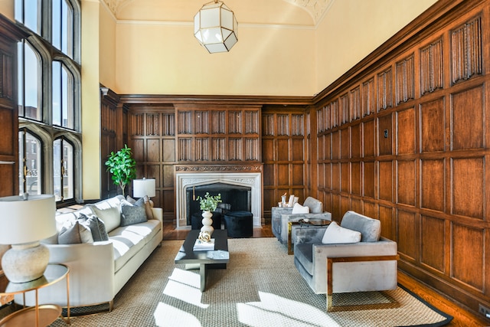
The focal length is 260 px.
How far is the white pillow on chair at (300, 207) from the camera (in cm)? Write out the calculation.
Edges: (292, 208), (309, 208)
Actual size ~ 30.3 cm
Apparent size = 309 - 292 = 17 px
Depth = focal length * actual size / apparent size = 260 * 30.3 / 17 = 463.4 cm
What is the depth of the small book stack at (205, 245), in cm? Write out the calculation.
Edges: (193, 245), (214, 244)
Actual size ~ 27.7 cm
Apparent size = sqrt((214 - 193)**2 + (245 - 244)**2) = 21 px
Depth = focal length * actual size / apparent size = 260 * 27.7 / 21 = 343.0 cm
